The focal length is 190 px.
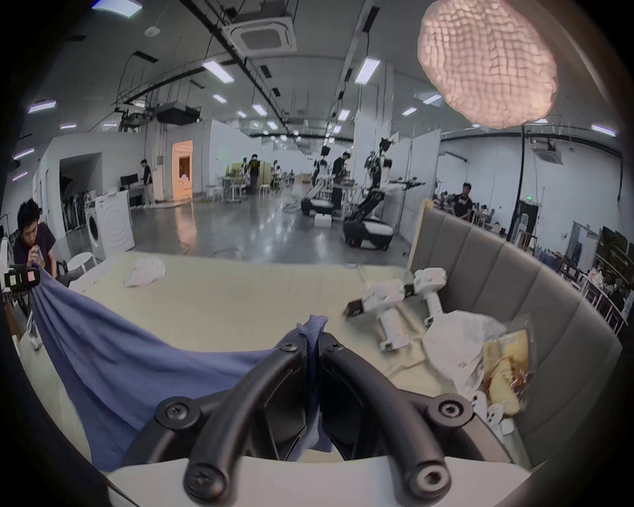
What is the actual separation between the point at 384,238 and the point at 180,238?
9.881 ft

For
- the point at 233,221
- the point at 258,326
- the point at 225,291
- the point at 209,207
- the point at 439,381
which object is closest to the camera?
the point at 439,381

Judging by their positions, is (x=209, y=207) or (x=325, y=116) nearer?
(x=209, y=207)

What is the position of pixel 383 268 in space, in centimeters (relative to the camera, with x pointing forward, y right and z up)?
(97.6, 35.6, -7.8)

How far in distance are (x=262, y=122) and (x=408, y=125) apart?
5.662 m

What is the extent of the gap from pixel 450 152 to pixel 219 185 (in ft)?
31.550

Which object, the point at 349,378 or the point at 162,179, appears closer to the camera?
the point at 349,378

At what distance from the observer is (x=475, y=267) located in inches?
19.28

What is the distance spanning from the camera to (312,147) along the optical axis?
20.563 feet

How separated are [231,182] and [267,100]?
3.216 m

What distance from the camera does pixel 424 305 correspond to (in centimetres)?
66.4

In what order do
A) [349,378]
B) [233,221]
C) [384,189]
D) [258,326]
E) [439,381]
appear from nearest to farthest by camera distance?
[349,378]
[439,381]
[258,326]
[384,189]
[233,221]

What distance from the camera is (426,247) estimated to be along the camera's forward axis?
798mm

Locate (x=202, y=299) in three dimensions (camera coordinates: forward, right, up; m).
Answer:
(0.618, -0.438, -0.172)

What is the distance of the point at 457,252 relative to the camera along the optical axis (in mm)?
588

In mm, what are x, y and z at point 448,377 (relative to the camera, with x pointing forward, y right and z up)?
(360, 361, -339)

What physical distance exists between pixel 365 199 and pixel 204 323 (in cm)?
242.3

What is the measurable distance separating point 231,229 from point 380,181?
7.797 ft

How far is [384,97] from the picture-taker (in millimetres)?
4165

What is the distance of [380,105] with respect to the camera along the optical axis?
4314mm

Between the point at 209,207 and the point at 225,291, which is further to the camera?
the point at 209,207

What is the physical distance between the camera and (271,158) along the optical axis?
6.215 metres

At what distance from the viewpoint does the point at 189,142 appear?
5137 millimetres
